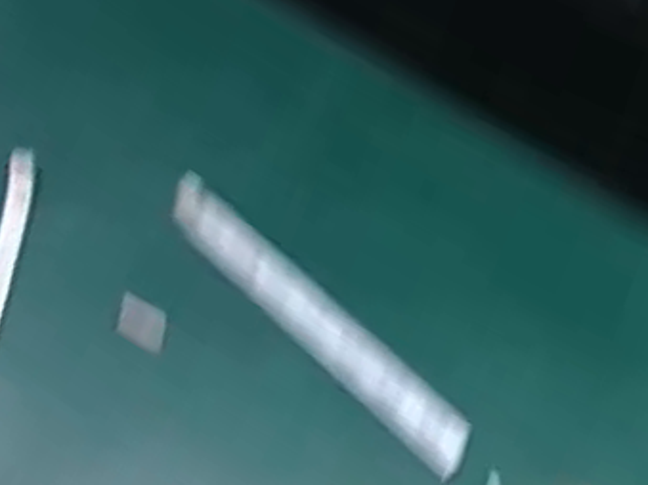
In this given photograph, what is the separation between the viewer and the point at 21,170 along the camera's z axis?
30.8cm

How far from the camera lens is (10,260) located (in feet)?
0.989

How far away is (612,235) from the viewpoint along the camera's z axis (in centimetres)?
30.0

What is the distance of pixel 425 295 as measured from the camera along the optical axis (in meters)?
0.292

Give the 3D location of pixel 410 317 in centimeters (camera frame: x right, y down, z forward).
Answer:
(1.9, 1.7, 28.8)

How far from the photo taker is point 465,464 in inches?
10.61

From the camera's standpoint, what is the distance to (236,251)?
298 mm

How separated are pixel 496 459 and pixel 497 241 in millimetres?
55

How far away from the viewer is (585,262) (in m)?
0.295

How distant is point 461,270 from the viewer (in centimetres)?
29.5

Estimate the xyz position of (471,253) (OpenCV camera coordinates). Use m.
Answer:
(0.034, 0.002, 0.298)

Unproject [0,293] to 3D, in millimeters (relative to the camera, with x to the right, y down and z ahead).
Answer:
(-74, 12, 297)

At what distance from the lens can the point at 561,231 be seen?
0.301 meters
